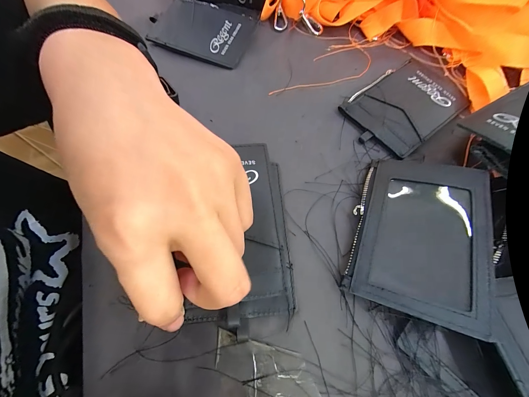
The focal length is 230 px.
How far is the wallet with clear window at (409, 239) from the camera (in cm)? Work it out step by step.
Opposite edges: (429, 163), (430, 322)
Real span ≈ 10.4 cm
Span in pixels = sqrt((430 - 429)^2 + (322 - 163)^2) = 159 px
Depth = focal length * real span / span in pixels = 230 * 10.4 / 159 = 15.0 cm
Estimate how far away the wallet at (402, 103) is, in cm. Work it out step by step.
Opposite edges: (361, 142), (442, 75)
Real span ≈ 9.9 cm
Span in pixels = sqrt((442 - 361)^2 + (142 - 75)^2) = 105 px
Depth = focal length * real span / span in pixels = 230 * 9.9 / 105 = 21.7 cm
